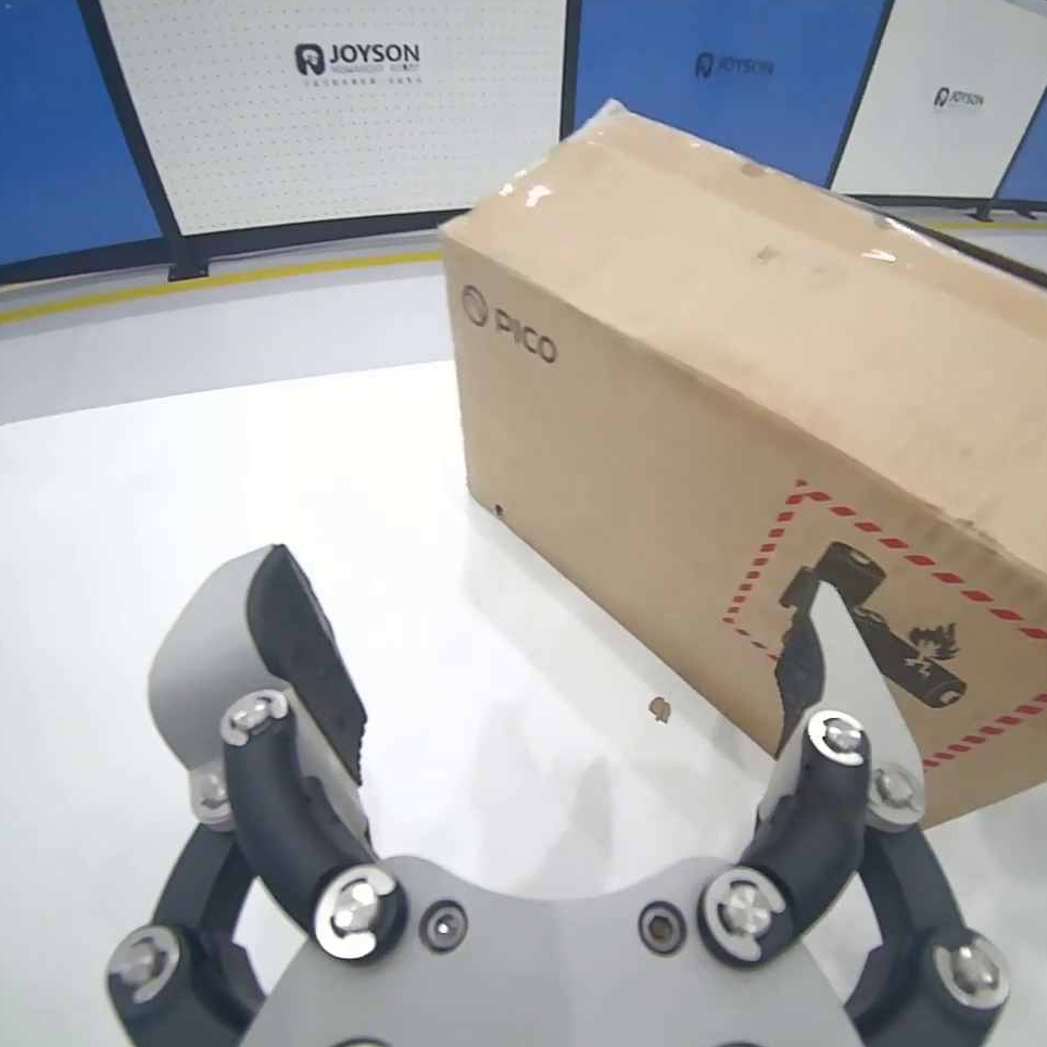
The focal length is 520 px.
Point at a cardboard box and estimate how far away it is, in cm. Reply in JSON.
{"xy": [722, 380], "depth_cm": 16.8}
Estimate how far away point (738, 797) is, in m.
0.243
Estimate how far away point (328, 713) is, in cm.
10.1
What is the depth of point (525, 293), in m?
0.205
